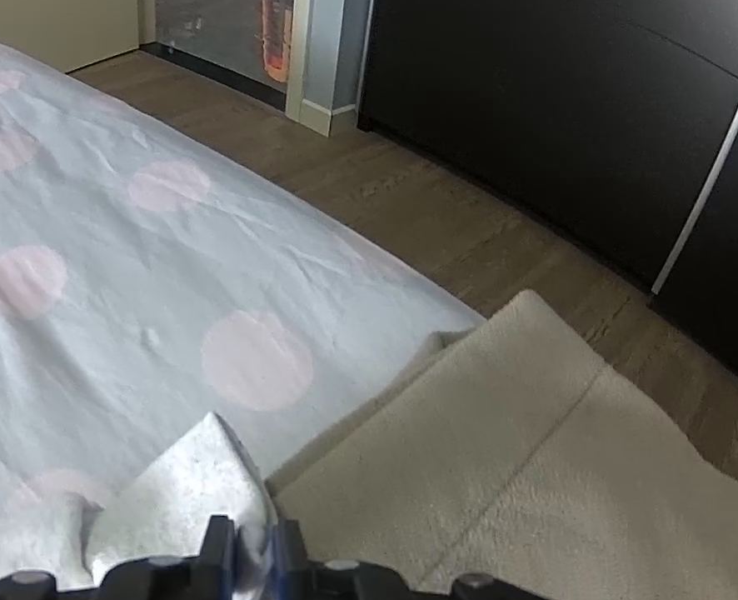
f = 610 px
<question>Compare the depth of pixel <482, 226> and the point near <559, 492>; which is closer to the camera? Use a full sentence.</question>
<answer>Comparing how far pixel <482, 226> and the point near <559, 492> are from the camera, the nearer is the point near <559, 492>.</answer>
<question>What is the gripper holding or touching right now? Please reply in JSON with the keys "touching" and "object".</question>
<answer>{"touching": true, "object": "pale whitish-grey fabric"}</answer>
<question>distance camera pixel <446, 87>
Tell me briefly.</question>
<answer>The image puts pixel <446, 87> at a depth of 138.5 centimeters.</answer>
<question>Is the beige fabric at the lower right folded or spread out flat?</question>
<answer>It looks folded, with layered edges and a crease running across it.</answer>
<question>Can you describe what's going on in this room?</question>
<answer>The view looks down over a bed with a pale, pink-spotted cover, with a thick beige cloth lying at its lower right corner. Beyond the bed are a wood-look floor, a large dark panelled unit and part of a doorway or framed opening. A dark gripper reaches in from the bottom edge, at a pale piece of fabric.</answer>
